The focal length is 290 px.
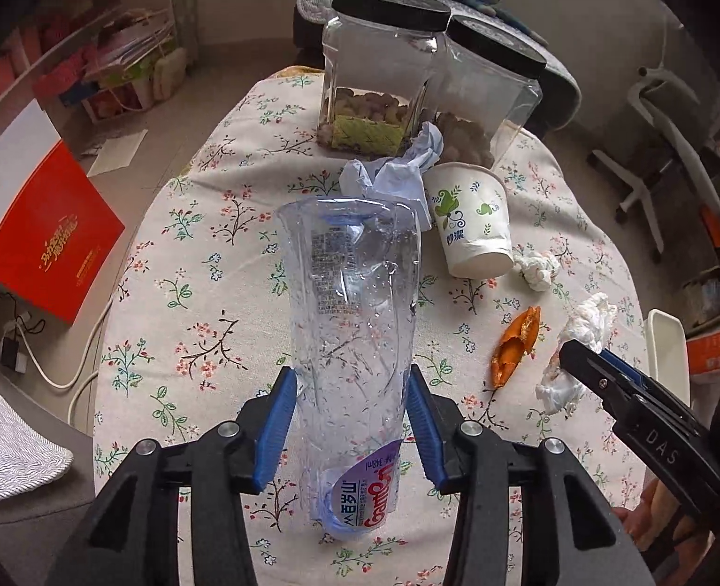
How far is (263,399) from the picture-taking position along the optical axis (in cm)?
9.2

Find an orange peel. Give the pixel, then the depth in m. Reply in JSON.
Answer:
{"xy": [516, 349], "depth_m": 0.199}

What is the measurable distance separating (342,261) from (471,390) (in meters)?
0.15

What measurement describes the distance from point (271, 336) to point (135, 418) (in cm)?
12.4

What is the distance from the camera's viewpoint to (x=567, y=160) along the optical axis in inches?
33.21

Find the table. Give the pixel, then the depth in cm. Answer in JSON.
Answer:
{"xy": [178, 293], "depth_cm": 18.8}

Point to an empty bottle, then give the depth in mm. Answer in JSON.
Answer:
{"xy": [351, 321], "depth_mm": 109}

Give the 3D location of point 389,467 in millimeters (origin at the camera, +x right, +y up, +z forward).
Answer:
(13, -75, 109)

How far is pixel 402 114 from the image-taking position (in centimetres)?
22.7

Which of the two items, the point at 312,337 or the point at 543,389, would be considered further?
the point at 543,389

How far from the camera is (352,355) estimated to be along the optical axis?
0.11 meters

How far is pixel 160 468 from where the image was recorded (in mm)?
55

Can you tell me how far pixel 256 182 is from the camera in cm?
23.1

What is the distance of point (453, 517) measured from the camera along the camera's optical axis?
0.15 meters

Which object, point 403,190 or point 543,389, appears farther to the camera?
point 403,190

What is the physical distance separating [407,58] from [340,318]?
7.86 inches

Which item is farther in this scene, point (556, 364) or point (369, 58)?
point (369, 58)

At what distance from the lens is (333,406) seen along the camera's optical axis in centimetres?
10.8

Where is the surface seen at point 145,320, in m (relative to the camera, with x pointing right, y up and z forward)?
(-0.162, -0.019, 0.175)
